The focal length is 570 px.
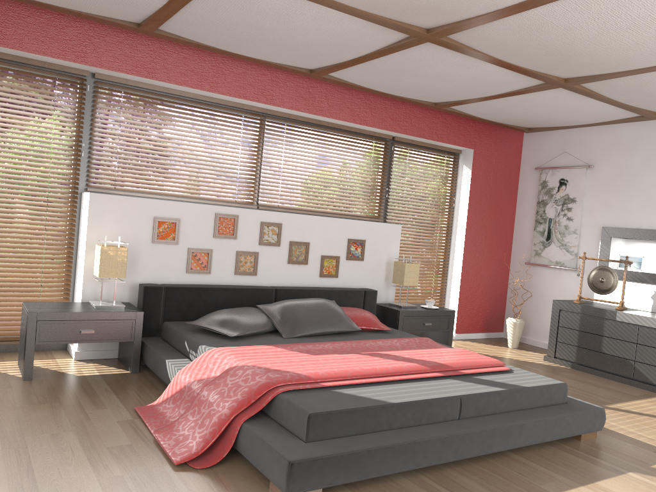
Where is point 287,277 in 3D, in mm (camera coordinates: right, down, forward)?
(-355, 277, 4960)

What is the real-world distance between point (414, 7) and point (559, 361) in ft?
12.4

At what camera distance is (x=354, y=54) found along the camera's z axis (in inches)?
160

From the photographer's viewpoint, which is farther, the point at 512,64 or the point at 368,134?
the point at 368,134

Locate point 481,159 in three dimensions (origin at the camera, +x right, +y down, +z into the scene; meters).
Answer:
(1.70, -0.95, 6.29)

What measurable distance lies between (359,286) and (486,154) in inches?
88.2

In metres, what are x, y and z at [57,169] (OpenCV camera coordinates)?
(-2.01, -0.57, 4.21)

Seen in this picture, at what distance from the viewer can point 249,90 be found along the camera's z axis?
474 cm

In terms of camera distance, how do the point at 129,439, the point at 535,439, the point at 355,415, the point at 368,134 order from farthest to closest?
1. the point at 368,134
2. the point at 535,439
3. the point at 129,439
4. the point at 355,415

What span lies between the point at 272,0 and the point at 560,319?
4.01 metres

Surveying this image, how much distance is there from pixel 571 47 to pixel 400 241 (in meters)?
2.92

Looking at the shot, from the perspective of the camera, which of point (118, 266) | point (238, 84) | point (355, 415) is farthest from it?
point (238, 84)

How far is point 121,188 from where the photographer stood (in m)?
4.42

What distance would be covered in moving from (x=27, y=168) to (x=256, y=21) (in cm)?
198

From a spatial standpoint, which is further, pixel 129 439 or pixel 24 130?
pixel 24 130

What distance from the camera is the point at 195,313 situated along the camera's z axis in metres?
4.33

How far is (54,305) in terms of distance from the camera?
12.4 ft

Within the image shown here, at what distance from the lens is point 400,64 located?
4.17 meters

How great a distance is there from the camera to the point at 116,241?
4039 mm

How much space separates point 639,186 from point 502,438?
3.68m

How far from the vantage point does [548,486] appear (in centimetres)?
266

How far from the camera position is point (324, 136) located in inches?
212
